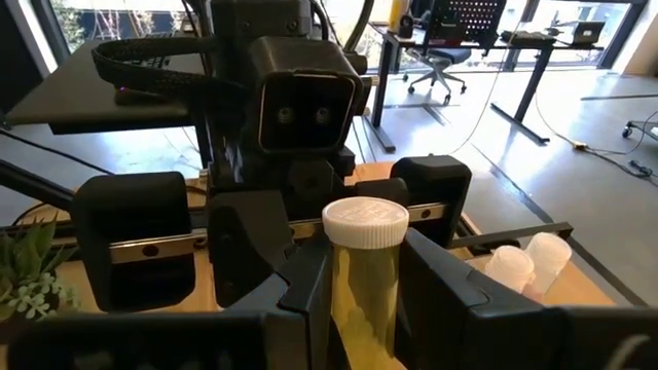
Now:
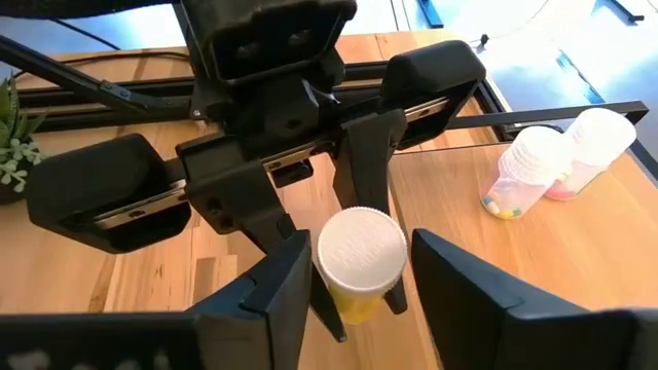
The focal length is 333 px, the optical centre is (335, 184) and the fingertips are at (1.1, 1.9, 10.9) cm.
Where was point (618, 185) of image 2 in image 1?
[571, 287]
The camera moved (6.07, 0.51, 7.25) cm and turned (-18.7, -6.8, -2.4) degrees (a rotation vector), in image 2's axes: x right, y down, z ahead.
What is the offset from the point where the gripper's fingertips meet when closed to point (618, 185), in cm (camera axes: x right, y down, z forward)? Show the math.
In image 1: (571, 287)
Lens distortion: small
Corrected for the turn = (571, 287) rotated by (18.7, 6.8, 2.4) degrees = (619, 190)
Parallax in y = 190 − 185 = 5 px, too small to triangulate
Depth ≈ 24.9 cm
Right of the camera ≈ 21.4 cm
Down from the camera ≈ 0.1 cm
Offset = (right, down, depth) − fingertips = (21.4, 0.1, 24.9) − (1.1, 1.9, 10.9) = (20.3, -1.8, 14.0) cm
Would closing now pinch that exact spot? no
